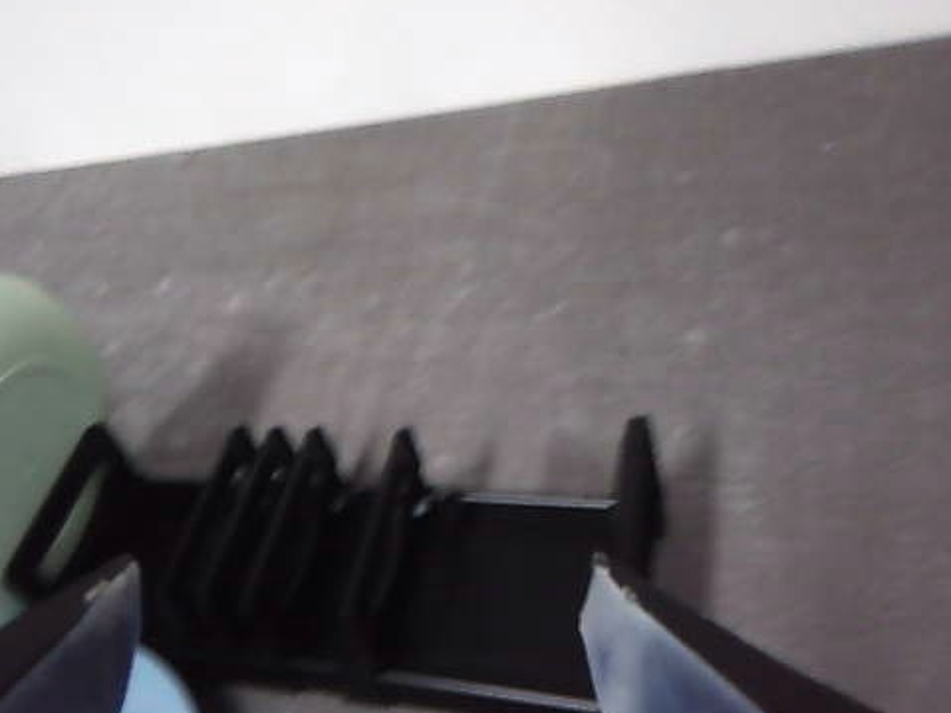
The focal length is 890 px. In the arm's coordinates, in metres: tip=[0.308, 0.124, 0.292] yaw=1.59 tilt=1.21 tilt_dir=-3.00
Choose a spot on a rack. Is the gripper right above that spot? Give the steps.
Rack: at (511, 569)
Spot straight below the gripper: below the picture
Gap right in the picture ≈ 0.000 m
Gap up in the picture ≈ 0.189 m
Picture right, in the arm's axes = (cos(yaw), sin(yaw)) = (cos(1.59), sin(1.59)) = (-0.019, 1.000)
Picture up, in the arm's axes = (-sin(yaw), cos(yaw)) = (-1.000, -0.019)
Move = gap right · picture right + gap up · picture up = 0.000 · (-0.019, 1.000) + 0.189 · (-1.000, -0.019) = (-0.189, -0.004) m
New position = tip + move = (0.308, 0.124) + (-0.189, -0.004) = (0.119, 0.120) m
Distance to move = √((-0.189)² + (-0.004)²) = 0.189 m
Lined up (within 0.02 m)? 0.189 ≥ 0.02, so no
